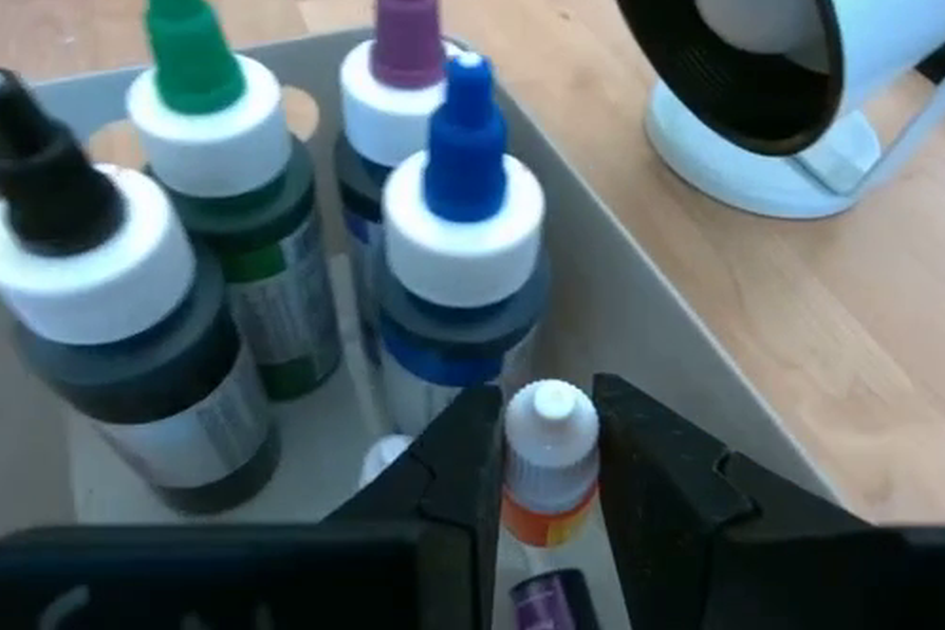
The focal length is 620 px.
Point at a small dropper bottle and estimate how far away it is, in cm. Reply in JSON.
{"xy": [93, 270], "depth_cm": 8.9}
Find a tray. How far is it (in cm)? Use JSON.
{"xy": [10, 463], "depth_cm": 13.7}
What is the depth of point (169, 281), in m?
0.099
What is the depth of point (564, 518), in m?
0.101
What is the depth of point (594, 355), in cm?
15.0
